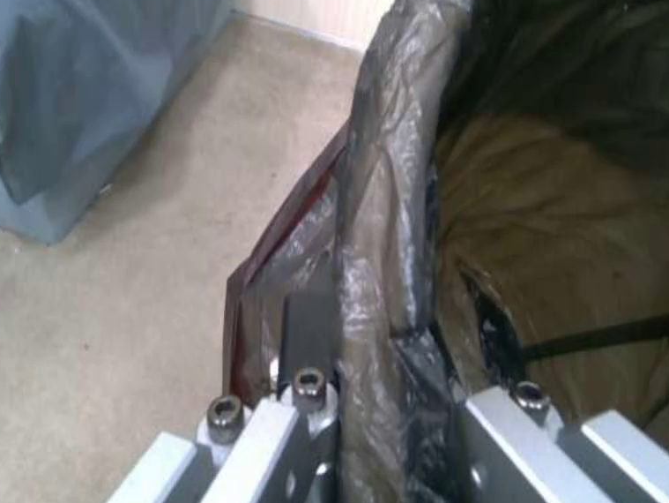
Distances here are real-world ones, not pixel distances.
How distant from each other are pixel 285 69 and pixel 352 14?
0.231 m

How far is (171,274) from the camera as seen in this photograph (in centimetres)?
62.7

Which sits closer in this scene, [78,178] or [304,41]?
[78,178]

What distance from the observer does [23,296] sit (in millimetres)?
552

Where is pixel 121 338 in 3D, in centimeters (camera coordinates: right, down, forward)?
(-28.1, 8.6, 55.0)

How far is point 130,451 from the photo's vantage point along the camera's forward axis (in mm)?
471

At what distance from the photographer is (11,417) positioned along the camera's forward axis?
461mm

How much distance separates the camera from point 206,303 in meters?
0.609

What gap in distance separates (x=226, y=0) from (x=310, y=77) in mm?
247

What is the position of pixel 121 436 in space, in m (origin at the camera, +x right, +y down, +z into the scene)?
(-0.246, 0.160, 0.479)

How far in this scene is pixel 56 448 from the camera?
17.90 inches

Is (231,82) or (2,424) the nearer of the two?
(2,424)

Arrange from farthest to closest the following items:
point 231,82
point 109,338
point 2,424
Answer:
point 231,82, point 109,338, point 2,424

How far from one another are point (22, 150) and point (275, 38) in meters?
0.786

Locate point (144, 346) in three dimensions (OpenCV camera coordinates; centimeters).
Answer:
(-24.9, 9.4, 55.0)

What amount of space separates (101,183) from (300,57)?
1.933ft

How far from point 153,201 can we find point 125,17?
0.225 meters

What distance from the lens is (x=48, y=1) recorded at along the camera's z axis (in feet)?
1.448

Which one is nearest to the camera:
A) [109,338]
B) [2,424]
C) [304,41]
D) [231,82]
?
[2,424]

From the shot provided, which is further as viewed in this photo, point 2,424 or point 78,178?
point 78,178

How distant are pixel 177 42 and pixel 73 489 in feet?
1.756

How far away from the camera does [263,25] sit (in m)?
1.169

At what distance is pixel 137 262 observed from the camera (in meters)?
0.625
